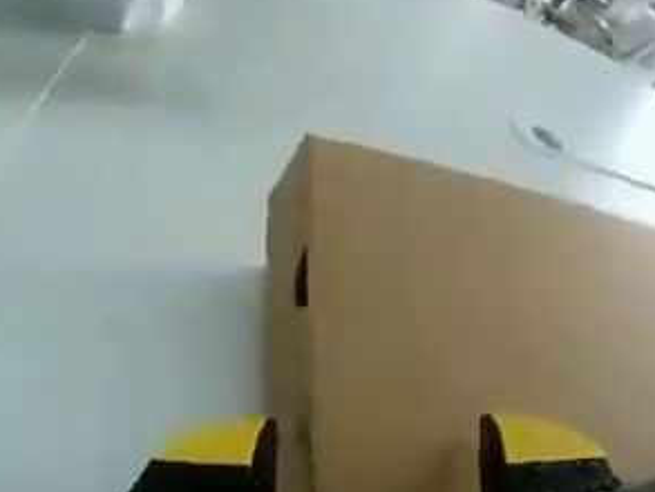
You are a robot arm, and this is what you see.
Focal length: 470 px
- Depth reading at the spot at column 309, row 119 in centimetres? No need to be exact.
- approximately 36 cm
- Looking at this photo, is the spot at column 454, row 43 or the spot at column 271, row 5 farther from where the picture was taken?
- the spot at column 454, row 43
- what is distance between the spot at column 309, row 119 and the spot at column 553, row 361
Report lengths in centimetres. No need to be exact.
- approximately 28 cm
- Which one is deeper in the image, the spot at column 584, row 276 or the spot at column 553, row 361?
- the spot at column 584, row 276
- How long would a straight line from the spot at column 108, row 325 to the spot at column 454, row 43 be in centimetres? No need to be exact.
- approximately 59 cm
